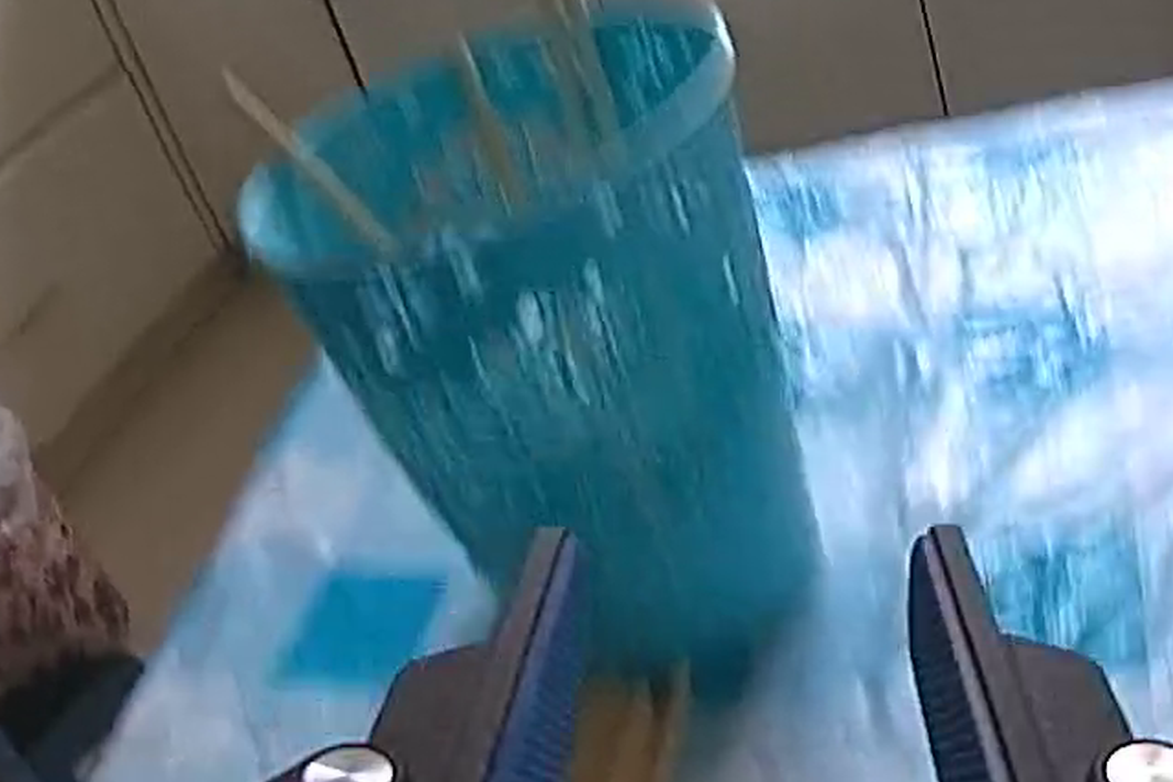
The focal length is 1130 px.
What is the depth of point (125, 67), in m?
1.455
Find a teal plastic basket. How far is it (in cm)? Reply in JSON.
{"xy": [562, 346], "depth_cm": 23.6}
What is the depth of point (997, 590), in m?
0.304
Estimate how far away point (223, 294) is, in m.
1.639
